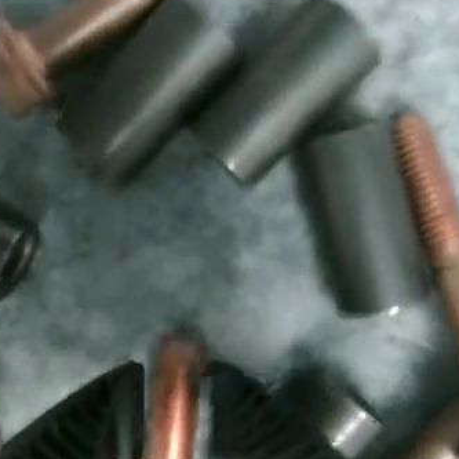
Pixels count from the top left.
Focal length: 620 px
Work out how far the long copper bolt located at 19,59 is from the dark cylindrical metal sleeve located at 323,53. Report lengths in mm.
The distance is about 54 mm.
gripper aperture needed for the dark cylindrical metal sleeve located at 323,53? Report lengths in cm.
Around 1.4 cm, I'd say.
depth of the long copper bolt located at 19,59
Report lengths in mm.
It's 112 mm away.
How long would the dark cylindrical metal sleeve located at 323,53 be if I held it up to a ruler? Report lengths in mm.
Looks like 33 mm.
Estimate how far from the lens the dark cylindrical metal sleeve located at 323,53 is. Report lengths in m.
I'd estimate 0.107 m.
